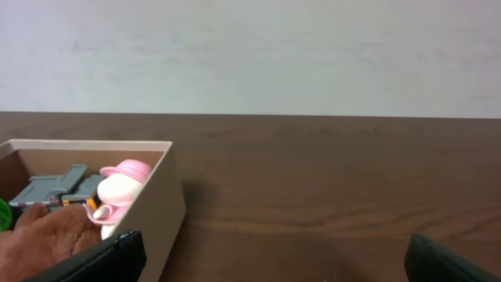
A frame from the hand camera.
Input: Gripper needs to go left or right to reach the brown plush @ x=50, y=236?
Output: left
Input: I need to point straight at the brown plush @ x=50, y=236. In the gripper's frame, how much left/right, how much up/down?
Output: left: 18.0 cm and down: 8.3 cm
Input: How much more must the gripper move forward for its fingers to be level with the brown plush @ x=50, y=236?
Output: around 10.1 cm
